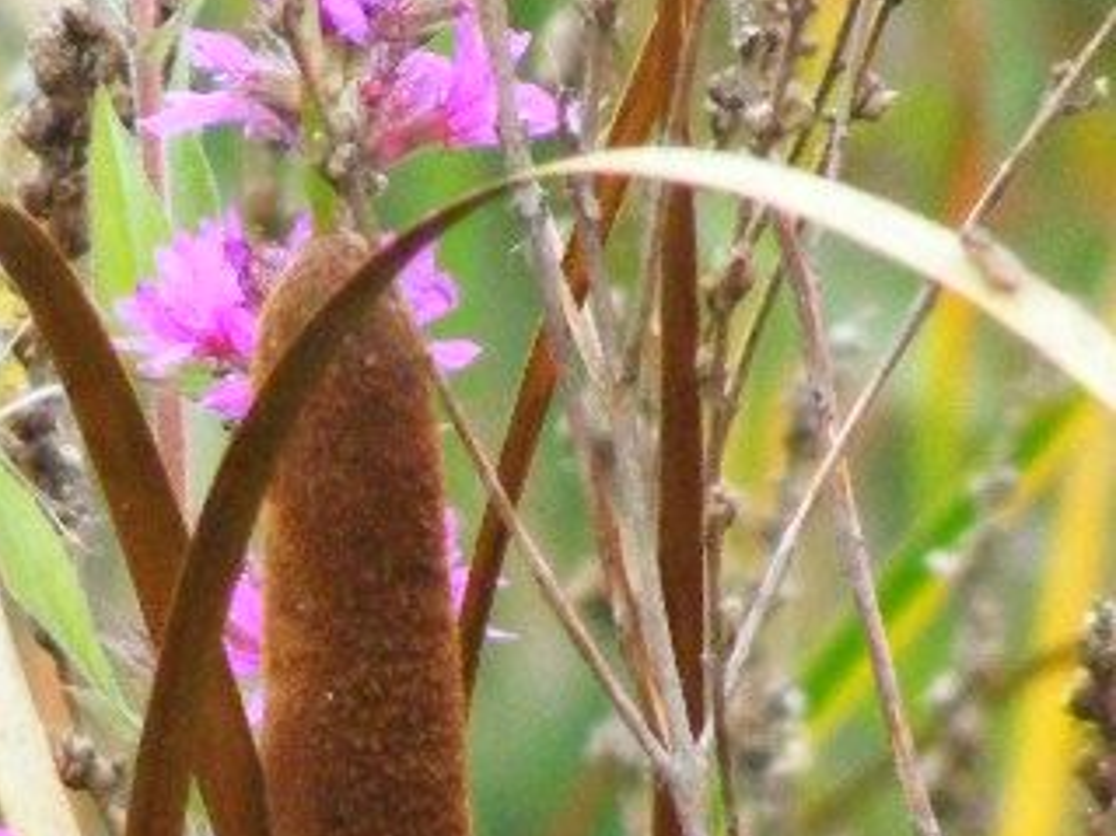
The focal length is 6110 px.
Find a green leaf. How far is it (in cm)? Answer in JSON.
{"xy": [928, 564], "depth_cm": 91.9}
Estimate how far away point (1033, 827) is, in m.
1.042
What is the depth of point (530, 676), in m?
1.173
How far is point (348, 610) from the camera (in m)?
0.538
